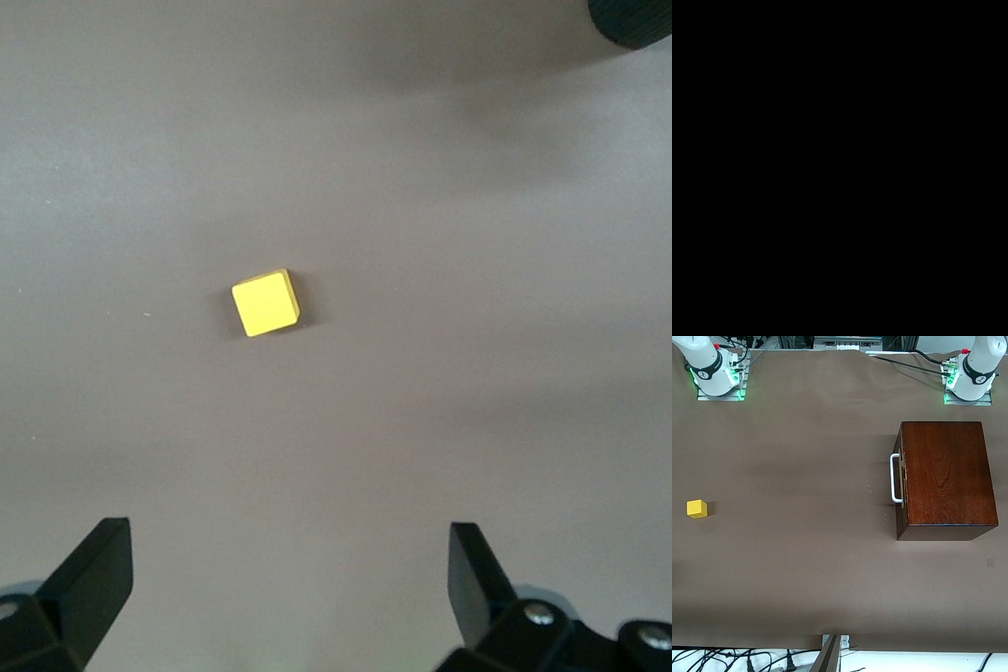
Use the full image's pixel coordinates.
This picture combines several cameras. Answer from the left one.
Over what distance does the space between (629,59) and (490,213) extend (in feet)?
0.608

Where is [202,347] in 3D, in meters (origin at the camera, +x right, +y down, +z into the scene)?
(-0.137, 0.012, 0.555)

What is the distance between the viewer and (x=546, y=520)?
1.959 feet

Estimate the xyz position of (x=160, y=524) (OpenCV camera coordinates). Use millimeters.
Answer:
(-195, 209, 597)

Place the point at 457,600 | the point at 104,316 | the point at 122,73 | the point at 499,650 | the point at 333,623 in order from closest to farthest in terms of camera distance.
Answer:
1. the point at 499,650
2. the point at 457,600
3. the point at 122,73
4. the point at 104,316
5. the point at 333,623

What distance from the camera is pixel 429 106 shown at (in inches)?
20.03

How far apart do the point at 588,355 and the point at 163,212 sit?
45.4cm

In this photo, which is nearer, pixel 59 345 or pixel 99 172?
pixel 99 172

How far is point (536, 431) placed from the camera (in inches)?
22.66

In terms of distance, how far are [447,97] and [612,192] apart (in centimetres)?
18.6

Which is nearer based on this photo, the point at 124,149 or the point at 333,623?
the point at 124,149

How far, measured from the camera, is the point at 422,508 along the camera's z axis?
59.4 centimetres

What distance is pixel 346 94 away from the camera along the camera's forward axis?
1.660ft

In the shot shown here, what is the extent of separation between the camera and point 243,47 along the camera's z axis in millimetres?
497

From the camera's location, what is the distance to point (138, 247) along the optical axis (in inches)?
21.02

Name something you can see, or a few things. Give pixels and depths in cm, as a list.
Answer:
- block (264, 303): 49.7 cm

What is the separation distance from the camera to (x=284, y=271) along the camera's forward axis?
0.521m

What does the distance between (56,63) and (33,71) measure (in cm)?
2.4
